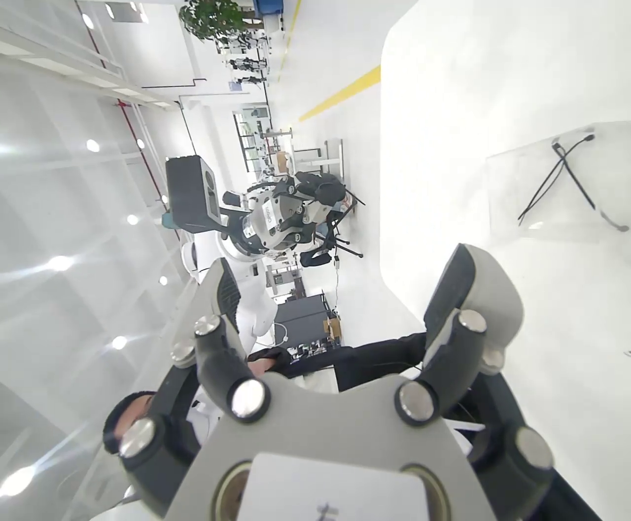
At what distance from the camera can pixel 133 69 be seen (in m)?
5.076

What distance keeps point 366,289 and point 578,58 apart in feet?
8.676

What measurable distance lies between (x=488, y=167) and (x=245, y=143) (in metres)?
6.823

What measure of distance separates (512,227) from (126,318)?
5.586m

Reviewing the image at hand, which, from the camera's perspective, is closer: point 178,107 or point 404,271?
point 404,271

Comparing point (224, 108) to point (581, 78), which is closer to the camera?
point (581, 78)

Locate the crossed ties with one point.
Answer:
(552,179)

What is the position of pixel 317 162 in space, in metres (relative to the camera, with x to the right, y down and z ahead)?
(-0.209, -0.973, 2.622)

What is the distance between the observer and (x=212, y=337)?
0.248 feet

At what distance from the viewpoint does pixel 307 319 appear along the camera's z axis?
513.6 cm

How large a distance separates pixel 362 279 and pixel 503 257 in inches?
100.53

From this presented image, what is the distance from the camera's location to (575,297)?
0.727ft

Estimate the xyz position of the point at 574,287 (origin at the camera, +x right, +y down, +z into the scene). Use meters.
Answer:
(0.241, 0.045, 0.221)

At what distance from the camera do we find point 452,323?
0.071 m

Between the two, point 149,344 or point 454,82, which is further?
point 149,344

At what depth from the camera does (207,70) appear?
5.400 metres

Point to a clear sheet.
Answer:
[532, 216]

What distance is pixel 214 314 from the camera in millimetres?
86

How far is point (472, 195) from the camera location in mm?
314
